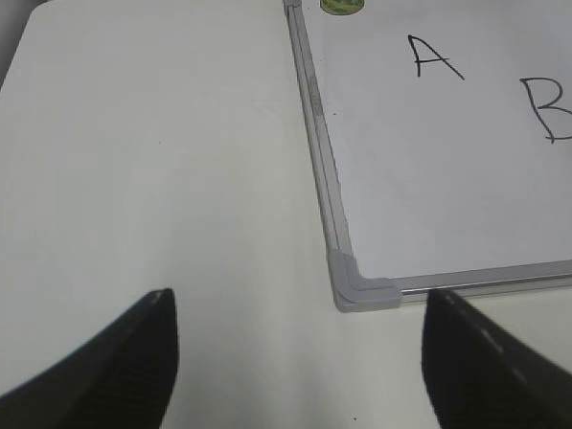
Prompt: The white table located at [148, 157] — depth in millimeters? Answer in a sentence.
Response: It's about 465 mm away.

Prompt: Measure the straight-line distance from pixel [498, 72] to the white table located at [148, 157]. In millimeters, please. Tell me briefly.
Response: Straight line: 376 mm.

Prompt: How far is pixel [498, 72] from me, looking through this camera in millimeters? Answer in a sentence.
Response: The depth is 503 mm.

Prompt: depth of pixel [70, 55]
In millimeters, please. Answer in a sentence.
Response: I'd say 566 mm.

Prompt: i need the depth for pixel [423, 78]
In millimeters, please. Answer in a sentence.
Response: It's about 504 mm away.

Prompt: Measure the straight-line distance from pixel [70, 55] to pixel [35, 261]. In millimeters, please. Tell me briefly.
Response: Around 289 mm.

Prompt: Looking at this photo, what's the depth of pixel [310, 304] in millimeters? Tell me briefly.
Response: Depth: 369 mm.

Prompt: What depth would a depth sensor at the camera report for pixel [324, 336] in millimeters? Answer in a sentence.
Response: The camera is 355 mm from pixel [324, 336].

